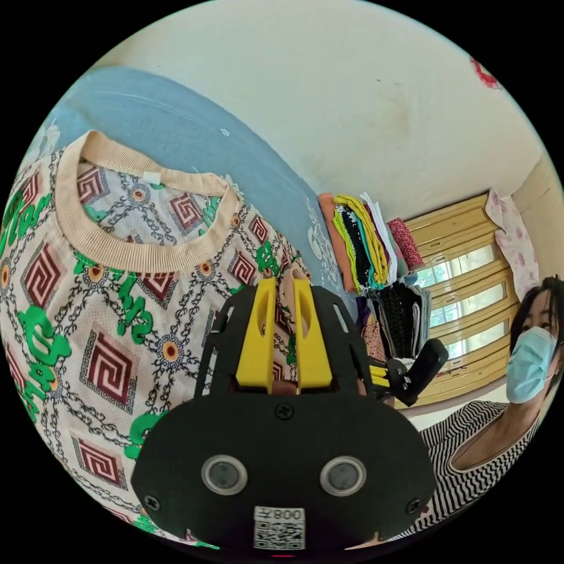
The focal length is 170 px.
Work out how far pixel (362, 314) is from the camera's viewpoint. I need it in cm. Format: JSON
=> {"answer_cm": 67.1}
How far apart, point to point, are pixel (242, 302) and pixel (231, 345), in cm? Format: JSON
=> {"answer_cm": 3.0}
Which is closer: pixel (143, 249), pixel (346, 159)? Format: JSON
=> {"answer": "pixel (143, 249)"}
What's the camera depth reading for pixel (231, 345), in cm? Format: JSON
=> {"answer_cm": 7.4}
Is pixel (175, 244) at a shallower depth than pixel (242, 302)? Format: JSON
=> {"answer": false}
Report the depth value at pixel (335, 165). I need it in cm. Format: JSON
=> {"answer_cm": 52.5}
